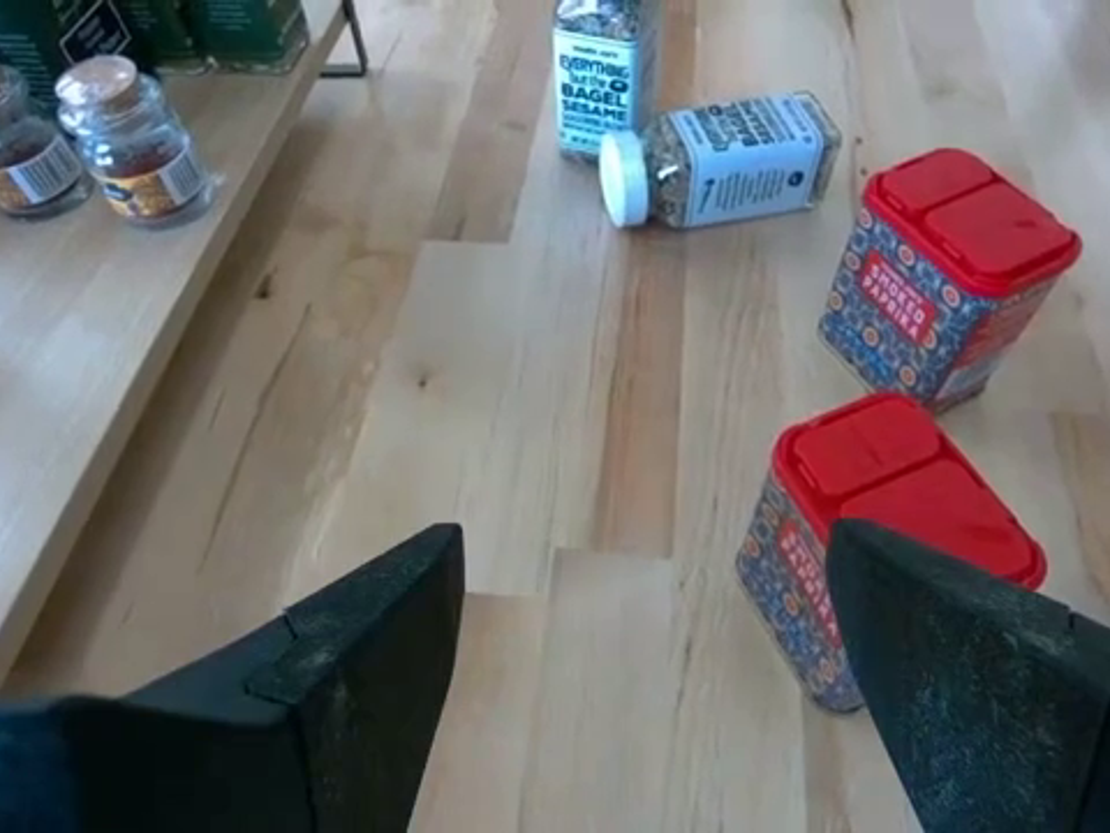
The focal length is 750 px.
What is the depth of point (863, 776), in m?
0.236
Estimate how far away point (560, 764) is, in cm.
24.0
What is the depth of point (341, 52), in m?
0.478
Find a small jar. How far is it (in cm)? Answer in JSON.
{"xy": [135, 142], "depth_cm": 29.3}
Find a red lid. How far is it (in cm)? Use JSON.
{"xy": [1004, 246], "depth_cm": 24.8}
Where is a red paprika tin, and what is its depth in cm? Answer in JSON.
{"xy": [958, 257], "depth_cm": 24.8}
